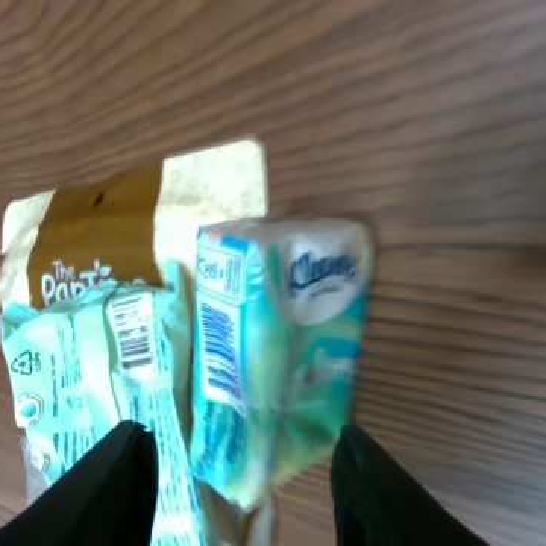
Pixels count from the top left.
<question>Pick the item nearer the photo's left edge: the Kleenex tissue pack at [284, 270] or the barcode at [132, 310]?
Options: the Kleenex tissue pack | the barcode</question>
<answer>the barcode</answer>
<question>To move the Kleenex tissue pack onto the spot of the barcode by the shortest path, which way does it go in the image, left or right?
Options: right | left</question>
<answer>left</answer>
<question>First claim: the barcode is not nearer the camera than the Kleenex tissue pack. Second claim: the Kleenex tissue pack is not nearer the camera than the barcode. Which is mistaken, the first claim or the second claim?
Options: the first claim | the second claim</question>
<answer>the second claim</answer>
